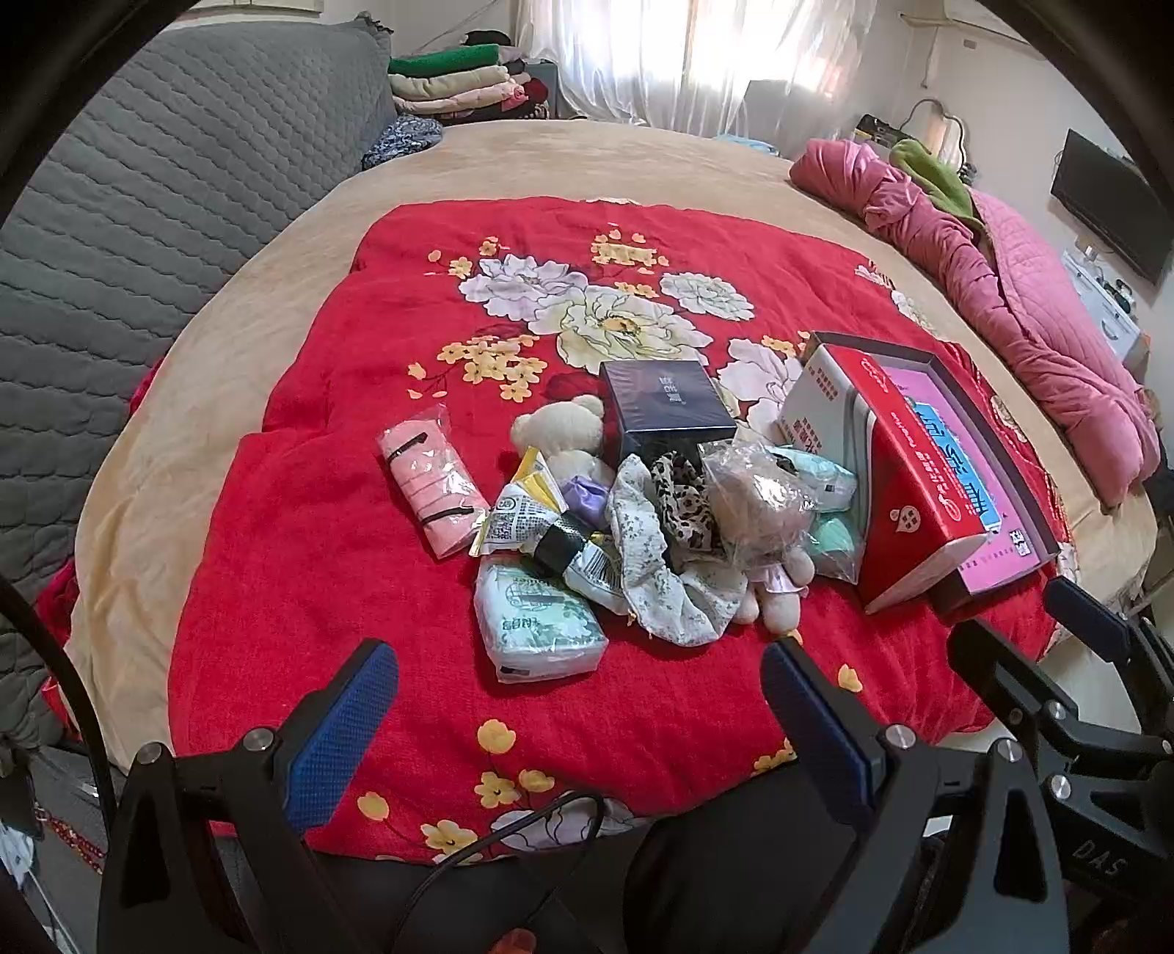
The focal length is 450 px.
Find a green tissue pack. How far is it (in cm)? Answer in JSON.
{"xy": [536, 624], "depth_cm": 21.1}
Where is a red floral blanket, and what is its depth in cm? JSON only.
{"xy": [309, 529], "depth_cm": 26.1}
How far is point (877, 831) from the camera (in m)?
0.044
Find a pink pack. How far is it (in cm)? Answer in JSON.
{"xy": [431, 481], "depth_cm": 27.2}
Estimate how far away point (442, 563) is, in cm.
26.3
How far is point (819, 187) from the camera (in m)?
0.886
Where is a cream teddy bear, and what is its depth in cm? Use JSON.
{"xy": [562, 437], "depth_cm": 27.8}
